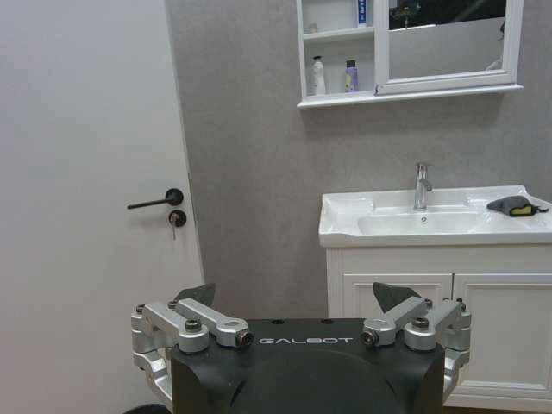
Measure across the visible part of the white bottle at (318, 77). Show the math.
Real size: about 13.9 cm
Edges: (317, 56), (320, 94)
Apparent size = sqrt((320 - 317)^2 + (94 - 56)^2) = 38 px
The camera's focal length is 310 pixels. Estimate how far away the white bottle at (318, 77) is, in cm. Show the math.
Distance = focal length * real size / apparent size = 310 * 13.9 / 38 = 113.4 cm
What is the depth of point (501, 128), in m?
1.18
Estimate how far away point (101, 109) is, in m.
0.87
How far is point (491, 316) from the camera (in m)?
0.96
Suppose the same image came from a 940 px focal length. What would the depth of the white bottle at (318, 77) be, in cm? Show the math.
Distance = focal length * real size / apparent size = 940 * 13.9 / 38 = 343.8 cm
